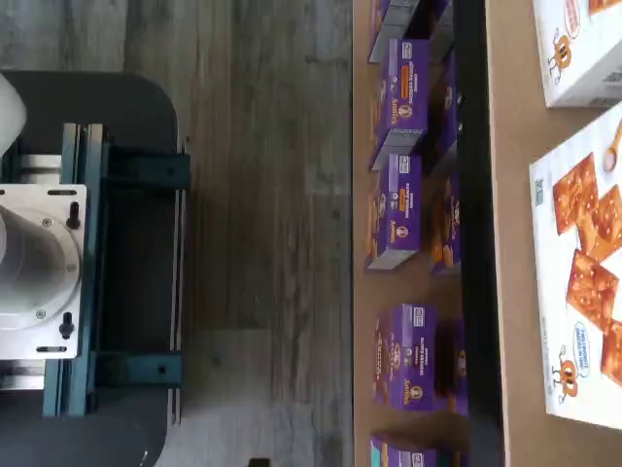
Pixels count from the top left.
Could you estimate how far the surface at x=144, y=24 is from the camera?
1.101 meters
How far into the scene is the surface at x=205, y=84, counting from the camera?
1.088 meters
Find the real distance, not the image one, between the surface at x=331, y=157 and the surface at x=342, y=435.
0.490 meters
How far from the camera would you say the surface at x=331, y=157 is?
1.075 meters
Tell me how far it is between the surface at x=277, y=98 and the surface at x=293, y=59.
0.083 meters
